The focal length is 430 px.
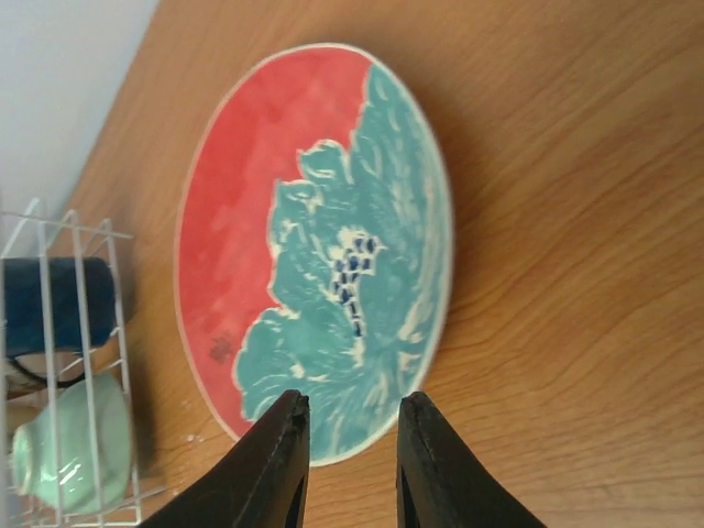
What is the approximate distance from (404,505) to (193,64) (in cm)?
37.3

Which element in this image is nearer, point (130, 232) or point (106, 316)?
point (106, 316)

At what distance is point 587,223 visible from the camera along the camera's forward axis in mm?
149

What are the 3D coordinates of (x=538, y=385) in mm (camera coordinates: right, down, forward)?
(69, 46, 158)

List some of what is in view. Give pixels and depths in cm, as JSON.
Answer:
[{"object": "red plate", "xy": [248, 220], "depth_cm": 27.2}]

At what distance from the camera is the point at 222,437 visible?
303 mm

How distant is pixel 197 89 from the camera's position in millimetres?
348

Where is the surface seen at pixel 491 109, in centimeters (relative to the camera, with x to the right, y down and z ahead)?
(5.7, -6.2, 17.5)

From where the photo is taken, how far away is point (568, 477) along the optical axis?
14.9cm

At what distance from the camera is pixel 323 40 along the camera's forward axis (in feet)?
0.806

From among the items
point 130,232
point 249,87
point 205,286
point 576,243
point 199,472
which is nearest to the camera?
point 576,243

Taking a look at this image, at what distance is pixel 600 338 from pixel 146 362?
376mm

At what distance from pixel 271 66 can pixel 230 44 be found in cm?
10.8

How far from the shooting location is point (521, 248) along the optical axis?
0.539 ft

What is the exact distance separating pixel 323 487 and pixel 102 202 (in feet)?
1.410

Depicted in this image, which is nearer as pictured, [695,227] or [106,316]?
[695,227]

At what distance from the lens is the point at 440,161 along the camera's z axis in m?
0.158

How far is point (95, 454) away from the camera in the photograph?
32.9 centimetres
